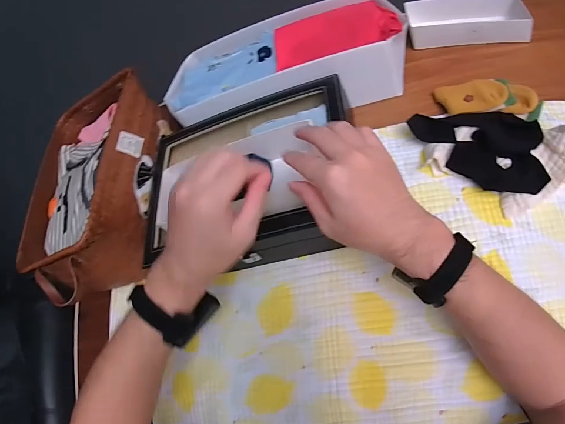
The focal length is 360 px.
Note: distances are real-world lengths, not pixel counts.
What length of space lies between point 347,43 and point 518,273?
415 millimetres

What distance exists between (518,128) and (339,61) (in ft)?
0.915

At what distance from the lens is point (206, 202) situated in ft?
0.982

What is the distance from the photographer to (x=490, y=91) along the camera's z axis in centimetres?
45.6

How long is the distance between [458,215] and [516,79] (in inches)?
10.91

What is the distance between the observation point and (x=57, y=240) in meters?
0.607

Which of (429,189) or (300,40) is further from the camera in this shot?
(300,40)

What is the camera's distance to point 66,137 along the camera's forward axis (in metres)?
0.735

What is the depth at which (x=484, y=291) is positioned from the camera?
26.6 centimetres

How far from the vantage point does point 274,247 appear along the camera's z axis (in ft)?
1.561

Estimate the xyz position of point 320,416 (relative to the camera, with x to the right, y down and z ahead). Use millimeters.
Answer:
(40, 253, 396)

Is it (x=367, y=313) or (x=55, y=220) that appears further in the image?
(x=55, y=220)

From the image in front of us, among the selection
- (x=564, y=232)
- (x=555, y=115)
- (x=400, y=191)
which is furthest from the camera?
(x=555, y=115)

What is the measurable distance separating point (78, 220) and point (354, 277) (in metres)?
0.494

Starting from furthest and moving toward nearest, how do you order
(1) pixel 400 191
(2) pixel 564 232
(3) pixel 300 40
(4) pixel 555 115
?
1. (3) pixel 300 40
2. (4) pixel 555 115
3. (2) pixel 564 232
4. (1) pixel 400 191

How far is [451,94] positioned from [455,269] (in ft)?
1.113

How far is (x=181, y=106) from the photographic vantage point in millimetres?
641

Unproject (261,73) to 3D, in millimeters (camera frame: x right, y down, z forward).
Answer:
(-42, -243, 602)

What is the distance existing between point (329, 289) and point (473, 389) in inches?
8.82

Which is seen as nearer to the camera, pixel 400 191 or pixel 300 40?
pixel 400 191

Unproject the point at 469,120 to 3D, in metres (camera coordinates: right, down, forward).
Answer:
(0.263, -0.139, 0.463)

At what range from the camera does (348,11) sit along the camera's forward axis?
1.841 ft

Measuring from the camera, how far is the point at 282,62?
576 mm
